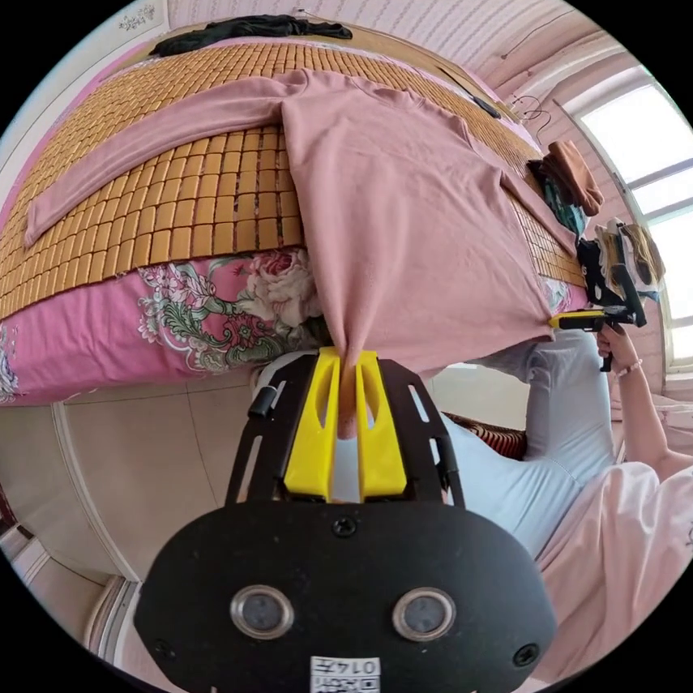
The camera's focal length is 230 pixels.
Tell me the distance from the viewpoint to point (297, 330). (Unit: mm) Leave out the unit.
249
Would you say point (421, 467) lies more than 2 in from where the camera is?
yep
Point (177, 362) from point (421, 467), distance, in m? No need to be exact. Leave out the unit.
0.27
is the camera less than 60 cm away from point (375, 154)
yep
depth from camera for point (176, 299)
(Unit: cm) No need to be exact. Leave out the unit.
21
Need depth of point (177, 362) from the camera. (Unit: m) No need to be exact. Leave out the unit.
0.22
